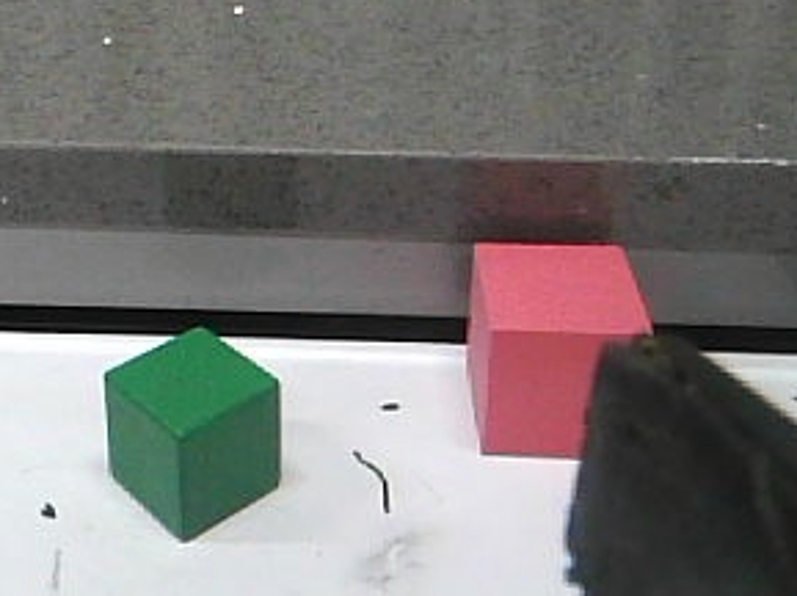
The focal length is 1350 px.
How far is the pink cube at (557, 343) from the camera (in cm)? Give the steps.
Actual span: about 8.1 cm
Edges: (555, 453), (560, 246)
Span in the image = sqrt((560 - 555)^2 + (453 - 246)^2) = 207 px
Distance = focal length * actual span / span in the image = 1350 * 8.1 / 207 = 52.8 cm
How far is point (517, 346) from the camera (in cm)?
50.6
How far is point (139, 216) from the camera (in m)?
0.582
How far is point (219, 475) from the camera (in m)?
0.490
